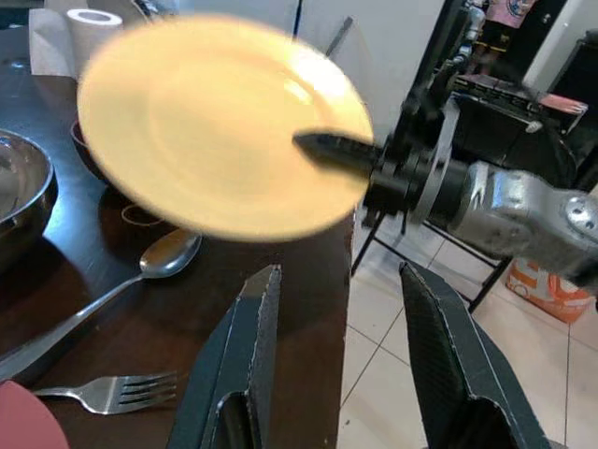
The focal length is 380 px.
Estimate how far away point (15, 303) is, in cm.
27.1
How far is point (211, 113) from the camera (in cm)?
29.1
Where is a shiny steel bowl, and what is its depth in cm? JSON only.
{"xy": [28, 178], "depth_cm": 30.9}
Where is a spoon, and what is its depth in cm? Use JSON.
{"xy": [169, 254], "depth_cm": 32.6}
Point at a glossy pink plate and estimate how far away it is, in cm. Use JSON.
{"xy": [42, 427], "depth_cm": 19.0}
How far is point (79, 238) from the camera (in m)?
0.336
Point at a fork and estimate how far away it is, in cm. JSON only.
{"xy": [115, 395], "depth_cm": 23.6}
